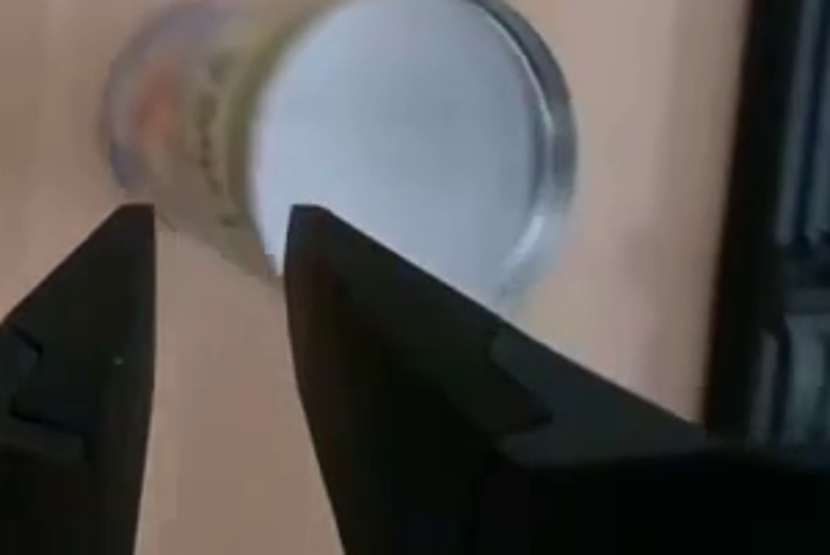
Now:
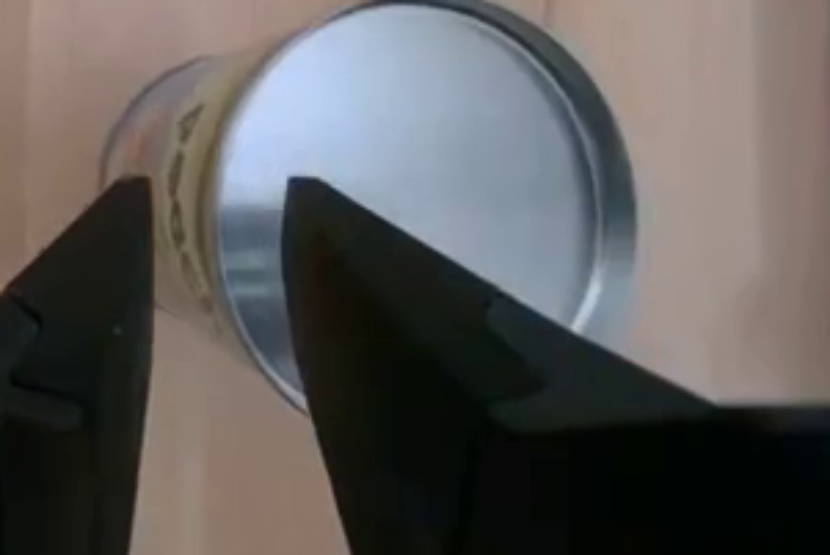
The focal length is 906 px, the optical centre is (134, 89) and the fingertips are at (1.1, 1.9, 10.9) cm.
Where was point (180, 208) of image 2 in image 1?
[211, 141]
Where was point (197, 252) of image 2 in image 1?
[236, 177]
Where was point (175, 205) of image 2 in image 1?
[204, 138]
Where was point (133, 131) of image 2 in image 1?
[148, 62]
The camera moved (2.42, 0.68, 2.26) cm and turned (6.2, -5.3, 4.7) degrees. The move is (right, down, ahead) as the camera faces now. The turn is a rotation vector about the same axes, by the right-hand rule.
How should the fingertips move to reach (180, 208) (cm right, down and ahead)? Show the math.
Match in image 1: (211, 141)
Lens distortion: small
Corrected for the turn = (211, 141) rotated by (-6.2, 5.3, -4.7) degrees = (306, 231)
Parallax in x = 306 - 180 = 126 px
Pixels from centre = 306 - 134 = 172 px
Depth = (focal length × move right - pixels from centre × move ahead) / parallax = (906 × 2.42 - 172 × 2.26) / 126 = (2192.52 - 388.72) / 126 = 1803.8 / 126 = 14.3 cm
Right of the camera = (x - centre x) × depth / focal length = (180 - 134) × 14.3 / 906 = 0.7 cm
Down from the camera = (y - centre y) × depth / focal length = (208 - 89) × 14.3 / 906 = 1.9 cm
Offset = (right, down, depth) - fingertips = (0.7, 1.9, 14.3) - (1.1, 1.9, 10.9) = (-0.4, 0.0, 3.4) cm
Between the fingers? no
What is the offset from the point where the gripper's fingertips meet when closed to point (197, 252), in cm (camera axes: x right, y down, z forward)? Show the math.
Match in image 1: (236, 177)
Lens distortion: small
Corrected for the turn = (236, 177) rotated by (-6.2, 5.3, -4.7) degrees = (336, 267)
Parallax in x = 336 - 197 = 139 px
Pixels from centre = 336 - 134 = 202 px
Depth = (focal length × move right - pixels from centre × move ahead) / parallax = (906 × 2.42 - 202 × 2.26) / 139 = (2192.52 - 456.52) / 139 = 1736 / 139 = 12.5 cm
Right of the camera = (x - centre x) × depth / focal length = (197 - 134) × 12.5 / 906 = 0.9 cm
Down from the camera = (y - centre y) × depth / focal length = (252 - 89) × 12.5 / 906 = 2.2 cm
Offset = (right, down, depth) - fingertips = (0.9, 2.2, 12.5) - (1.1, 1.9, 10.9) = (-0.2, 0.3, 1.6) cm
Between the fingers? maybe
